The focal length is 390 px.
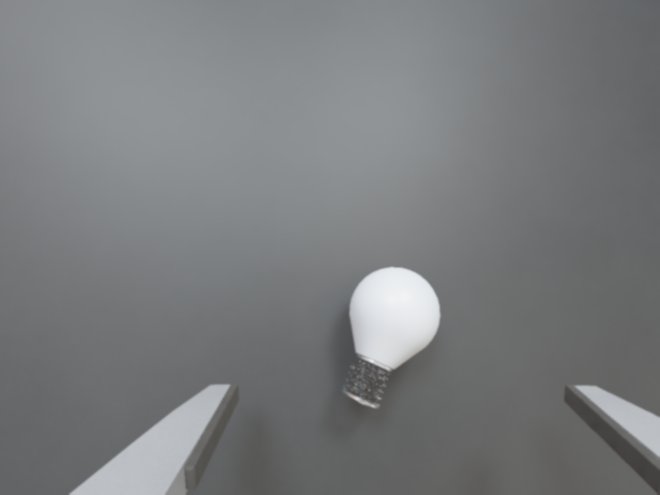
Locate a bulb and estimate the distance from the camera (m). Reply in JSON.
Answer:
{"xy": [388, 327], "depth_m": 0.125}

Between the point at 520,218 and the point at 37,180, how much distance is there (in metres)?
0.195

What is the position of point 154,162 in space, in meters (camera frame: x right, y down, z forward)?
(-0.069, -0.034, 0.155)

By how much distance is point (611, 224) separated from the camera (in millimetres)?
177

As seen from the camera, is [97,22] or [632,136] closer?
[97,22]

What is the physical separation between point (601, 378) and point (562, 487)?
46 mm

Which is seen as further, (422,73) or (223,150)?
(422,73)

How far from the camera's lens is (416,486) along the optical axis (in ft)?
0.472

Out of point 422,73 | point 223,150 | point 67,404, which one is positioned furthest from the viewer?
point 422,73

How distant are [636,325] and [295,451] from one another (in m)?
0.152

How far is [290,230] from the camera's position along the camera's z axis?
157 mm

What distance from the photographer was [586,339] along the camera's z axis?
16.4 centimetres

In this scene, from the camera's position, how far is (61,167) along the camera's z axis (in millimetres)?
149

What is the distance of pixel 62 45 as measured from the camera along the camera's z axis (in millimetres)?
159

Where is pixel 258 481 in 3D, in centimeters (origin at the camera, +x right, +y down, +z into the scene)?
(-2.5, 8.2, 13.7)

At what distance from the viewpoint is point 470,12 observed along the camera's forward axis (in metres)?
0.190

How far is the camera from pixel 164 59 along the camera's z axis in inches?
6.46

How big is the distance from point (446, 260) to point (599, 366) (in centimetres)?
7.7
